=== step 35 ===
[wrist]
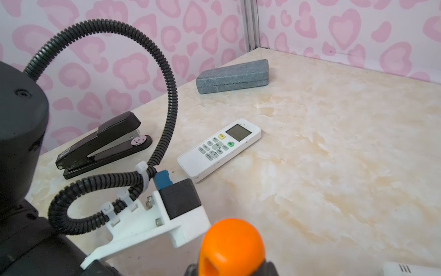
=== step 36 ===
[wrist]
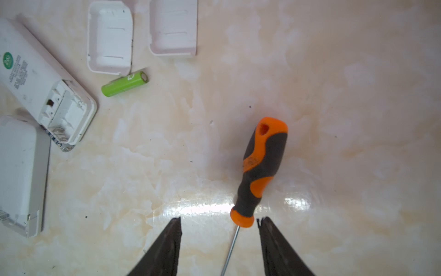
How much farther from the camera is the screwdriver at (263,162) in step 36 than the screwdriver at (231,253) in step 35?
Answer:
0.030 m
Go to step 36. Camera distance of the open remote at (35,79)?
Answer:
About 0.144 m
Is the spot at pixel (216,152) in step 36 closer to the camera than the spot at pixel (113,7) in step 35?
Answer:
Yes
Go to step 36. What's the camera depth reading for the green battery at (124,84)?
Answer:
About 0.135 m
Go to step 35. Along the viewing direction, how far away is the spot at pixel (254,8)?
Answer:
About 0.673 m
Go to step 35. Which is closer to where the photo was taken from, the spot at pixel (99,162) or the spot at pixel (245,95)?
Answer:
The spot at pixel (99,162)
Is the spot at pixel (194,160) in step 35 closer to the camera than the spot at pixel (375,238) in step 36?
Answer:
No
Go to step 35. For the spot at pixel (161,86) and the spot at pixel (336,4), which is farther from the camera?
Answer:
The spot at pixel (161,86)
